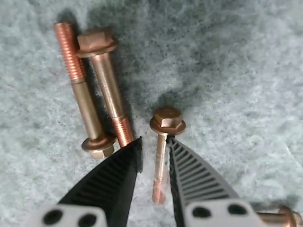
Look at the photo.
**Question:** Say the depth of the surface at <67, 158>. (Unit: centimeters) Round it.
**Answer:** ~14 cm

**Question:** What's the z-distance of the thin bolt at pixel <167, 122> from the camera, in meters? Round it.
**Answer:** ~0.12 m

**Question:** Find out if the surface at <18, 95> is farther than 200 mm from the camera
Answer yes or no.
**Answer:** no

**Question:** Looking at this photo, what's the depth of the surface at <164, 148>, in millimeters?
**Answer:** ~131 mm

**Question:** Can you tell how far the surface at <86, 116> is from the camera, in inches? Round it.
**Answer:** ~5 in

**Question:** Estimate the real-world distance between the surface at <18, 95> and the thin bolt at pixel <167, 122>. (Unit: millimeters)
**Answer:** ~84 mm

